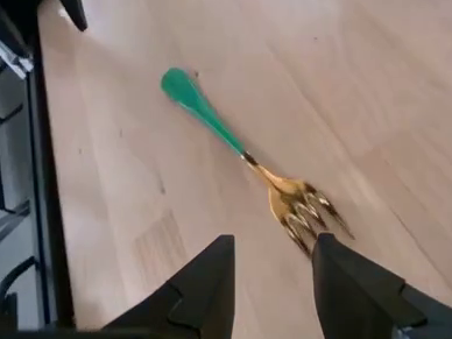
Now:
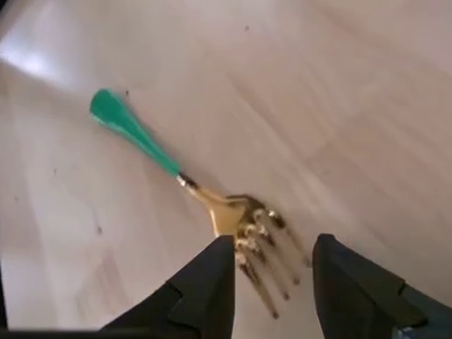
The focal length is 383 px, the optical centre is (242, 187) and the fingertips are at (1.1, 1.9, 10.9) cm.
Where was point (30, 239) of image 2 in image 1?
[92, 189]
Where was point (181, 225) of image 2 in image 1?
[240, 196]
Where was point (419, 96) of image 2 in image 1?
out of view
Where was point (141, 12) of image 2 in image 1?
[214, 3]
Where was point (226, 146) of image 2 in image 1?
[286, 136]
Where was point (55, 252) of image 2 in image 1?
[117, 203]
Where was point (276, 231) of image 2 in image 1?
[323, 212]
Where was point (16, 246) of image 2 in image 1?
[78, 194]
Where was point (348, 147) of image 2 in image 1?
[391, 155]
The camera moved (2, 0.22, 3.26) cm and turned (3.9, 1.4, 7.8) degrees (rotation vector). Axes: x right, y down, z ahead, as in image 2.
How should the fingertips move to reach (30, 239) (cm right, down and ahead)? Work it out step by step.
Match in image 1: (92, 189)
Lens distortion: small
With the camera's turn undone = (92, 189) rotated by (-3.9, -1.4, -7.8) degrees = (84, 237)
Disparity in x = 84 - 30 = 54 px
Pixels from centre = 84 - 242 = -158 px
Depth = (focal length * move right - pixels from centre * move ahead) / disparity = (383 * 2 - (-158) * 3.26) / 54 = (766 - (-515.08)) / 54 = 1281.08 / 54 = 23.7 cm
Right of the camera = (x - centre x) * depth / focal length = (30 - 242) * 23.7 / 383 = -13.1 cm
Down from the camera = (y - centre y) * depth / focal length = (239 - 187) * 23.7 / 383 = 3.2 cm
From the fingertips = (right, down, depth) - fingertips = (-13.1, 3.2, 23.7) - (1.1, 1.9, 10.9) = (-14.2, 1.3, 12.8) cm
Would the fingertips close on that exact spot? no
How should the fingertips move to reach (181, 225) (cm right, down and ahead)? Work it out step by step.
Match in image 1: (240, 196)
Lens distortion: small
With the camera's turn undone = (240, 196) rotated by (-3.9, -1.4, -7.8) degrees = (234, 223)
Disparity in x = 234 - 181 = 53 px
Pixels from centre = 234 - 242 = -8 px
Depth = (focal length * move right - pixels from centre * move ahead) / disparity = (383 * 2 - (-8) * 3.26) / 53 = (766 - (-26.08)) / 53 = 792.08 / 53 = 14.9 cm
Right of the camera = (x - centre x) * depth / focal length = (181 - 242) * 14.9 / 383 = -2.4 cm
Down from the camera = (y - centre y) * depth / focal length = (225 - 187) * 14.9 / 383 = 1.5 cm
From the fingertips = (right, down, depth) - fingertips = (-2.4, 1.5, 14.9) - (1.1, 1.9, 10.9) = (-3.5, -0.4, 4.0) cm
Would the fingertips close on that exact spot? no
